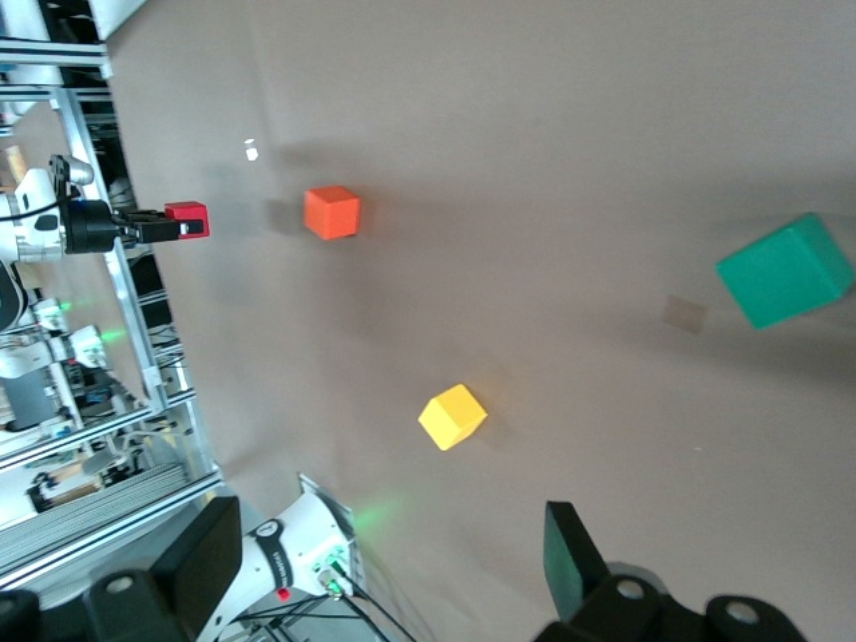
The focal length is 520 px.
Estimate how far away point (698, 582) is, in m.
0.462
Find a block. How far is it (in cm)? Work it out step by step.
Pixel: (795, 270)
Edges: (767, 235), (807, 311)
Size in the image = √((807 - 767)² + (311 - 235)²) = 86 px
Actual size ≈ 5.0 cm
Depth = focal length × actual size / size in the image = 520 × 5.0 / 86 = 30.2 cm
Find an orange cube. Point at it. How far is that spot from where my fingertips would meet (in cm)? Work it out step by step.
Where the fingertips would meet: at (397, 511), depth ≈ 16.4 cm
Orange cube: at (331, 207), depth ≈ 63.5 cm
Ahead = object depth - fingertip depth = 63.5 - 16.4 = 47.1 cm
Right of the fingertips ≈ -11.3 cm
Down from the fingertips ≈ -20.1 cm
Distance = √(ahead² + right² + down²) = √(47.1² + (-11.3)² + (-20.1)²) = 52.4 cm
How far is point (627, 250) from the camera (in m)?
0.419
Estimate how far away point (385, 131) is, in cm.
58.5
